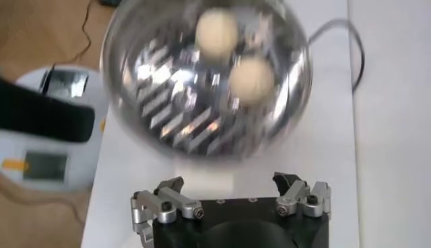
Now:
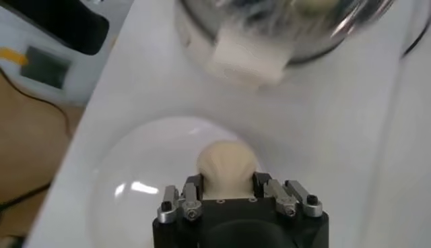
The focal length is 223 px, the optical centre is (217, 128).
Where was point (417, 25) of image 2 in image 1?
[356, 61]
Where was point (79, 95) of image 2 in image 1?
[81, 181]
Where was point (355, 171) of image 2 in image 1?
[341, 210]
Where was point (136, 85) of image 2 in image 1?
[122, 191]
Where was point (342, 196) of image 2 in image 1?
[336, 238]
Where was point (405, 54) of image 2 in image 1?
[354, 88]
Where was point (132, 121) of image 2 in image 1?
[126, 226]
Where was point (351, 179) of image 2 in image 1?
[339, 219]
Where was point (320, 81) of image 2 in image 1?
[285, 136]
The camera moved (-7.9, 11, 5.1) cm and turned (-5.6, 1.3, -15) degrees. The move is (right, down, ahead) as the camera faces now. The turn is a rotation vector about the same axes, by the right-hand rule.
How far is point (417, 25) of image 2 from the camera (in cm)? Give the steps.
Same point in image 1: (356, 61)
Lens distortion: small
With the camera's turn undone = (356, 61) rotated by (5.6, -1.3, 15) degrees = (368, 77)
Disparity in y = 77 − 25 = 52 px
Pixels from centre = 77 − 128 = -51 px
Depth = (focal length × move down − pixels from centre × move ahead) ÷ disparity = (223 × 11 − (-51) × 5.1) ÷ 52 = (2453 − (-260.1)) ÷ 52 = 2713.1 ÷ 52 = 52.2 cm
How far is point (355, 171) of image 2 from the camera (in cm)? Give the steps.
Same point in image 1: (341, 210)
Lens distortion: small
With the camera's turn undone = (341, 210) rotated by (5.6, -1.3, 15) degrees = (309, 212)
Disparity in x = 309 − 355 = -46 px
Pixels from centre = 309 − 217 = 92 px
Depth = (focal length × move right − pixels from centre × move ahead) ÷ disparity = (223 × (-7.9) − 92 × 5.1) ÷ (-46) = (-1761.7 − 469.2) ÷ (-46) = -2230.9 ÷ (-46) = 48.5 cm
